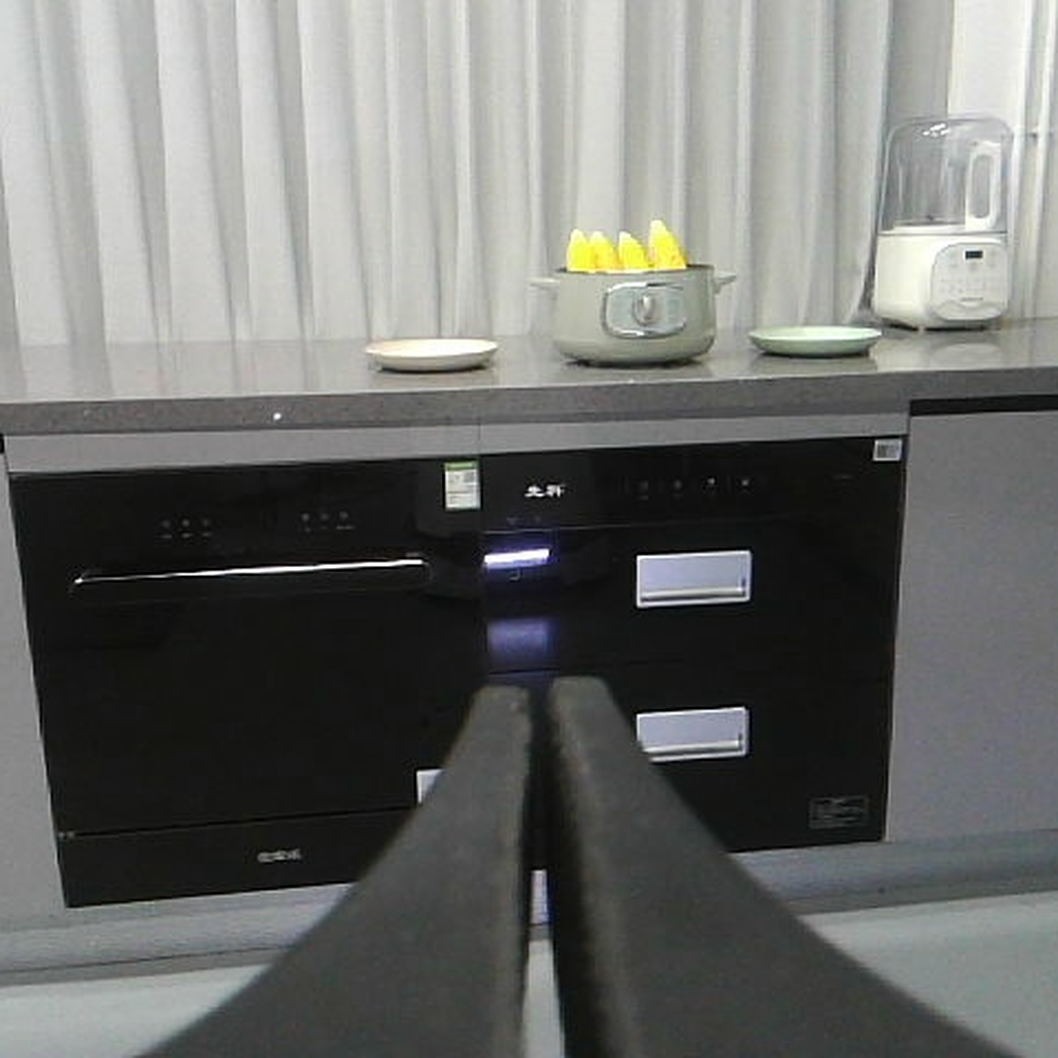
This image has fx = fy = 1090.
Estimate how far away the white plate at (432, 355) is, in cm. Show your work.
True size ~ 17.1 cm
Edges: (371, 355), (492, 355)
Size in the image = 492 - 371 = 121 px
Depth = focal length * true size / size in the image = 1090 * 17.1 / 121 = 154.0 cm
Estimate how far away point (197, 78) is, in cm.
188.4
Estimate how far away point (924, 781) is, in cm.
164.0
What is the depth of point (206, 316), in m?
1.976
